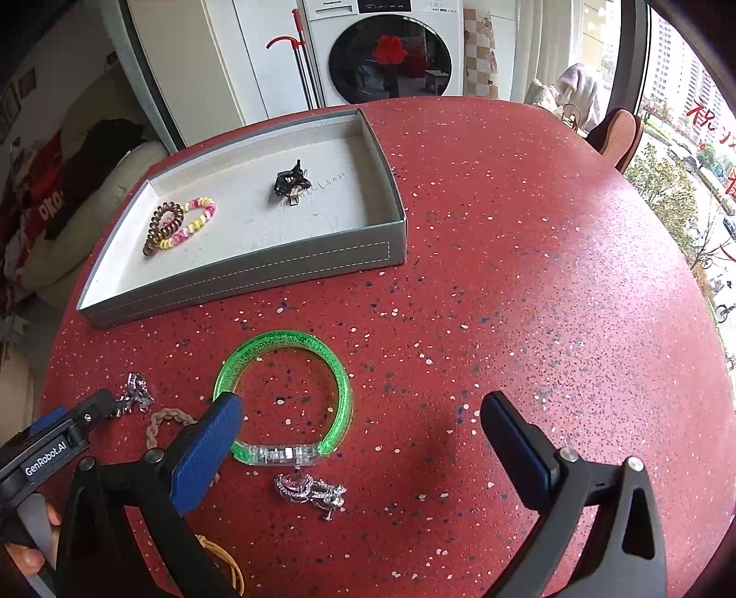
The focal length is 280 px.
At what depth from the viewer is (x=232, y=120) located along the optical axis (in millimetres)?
735

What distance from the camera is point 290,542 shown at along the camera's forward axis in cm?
10.2

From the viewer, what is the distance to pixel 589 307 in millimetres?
143

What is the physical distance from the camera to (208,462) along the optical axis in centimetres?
7.5

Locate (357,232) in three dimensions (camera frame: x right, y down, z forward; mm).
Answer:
(-2, -44, 147)

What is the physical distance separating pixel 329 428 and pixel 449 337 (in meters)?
0.079

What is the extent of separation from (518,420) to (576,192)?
254 mm

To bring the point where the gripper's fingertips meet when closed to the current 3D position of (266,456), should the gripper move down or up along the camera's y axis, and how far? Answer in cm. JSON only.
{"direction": "down", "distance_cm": 2.9}

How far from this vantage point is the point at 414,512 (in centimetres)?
10.6

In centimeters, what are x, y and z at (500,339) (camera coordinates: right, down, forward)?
(7.8, 1.4, 14.4)

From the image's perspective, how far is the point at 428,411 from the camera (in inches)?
5.12

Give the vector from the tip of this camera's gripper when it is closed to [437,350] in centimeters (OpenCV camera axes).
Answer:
(4.0, -1.7, 1.6)

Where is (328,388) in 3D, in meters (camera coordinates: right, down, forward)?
(-0.017, 0.038, 0.143)

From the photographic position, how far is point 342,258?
16.4 cm

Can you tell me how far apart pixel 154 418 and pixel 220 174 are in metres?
0.277

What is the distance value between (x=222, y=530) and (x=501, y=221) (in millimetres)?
274

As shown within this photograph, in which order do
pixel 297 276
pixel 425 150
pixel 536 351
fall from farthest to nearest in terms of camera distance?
pixel 425 150
pixel 297 276
pixel 536 351

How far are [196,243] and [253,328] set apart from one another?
0.115 m

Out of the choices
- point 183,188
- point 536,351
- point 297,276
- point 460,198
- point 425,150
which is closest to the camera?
point 536,351

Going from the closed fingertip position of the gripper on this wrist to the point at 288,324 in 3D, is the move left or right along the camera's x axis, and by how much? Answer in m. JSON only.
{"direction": "left", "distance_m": 0.044}

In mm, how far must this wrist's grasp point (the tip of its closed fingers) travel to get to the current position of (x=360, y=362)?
21

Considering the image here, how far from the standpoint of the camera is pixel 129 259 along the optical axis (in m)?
0.230

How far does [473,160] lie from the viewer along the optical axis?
0.233 m

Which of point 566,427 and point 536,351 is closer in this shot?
point 566,427

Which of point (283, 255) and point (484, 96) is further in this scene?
point (484, 96)

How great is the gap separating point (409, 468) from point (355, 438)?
0.099 feet

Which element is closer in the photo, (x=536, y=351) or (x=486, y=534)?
(x=486, y=534)
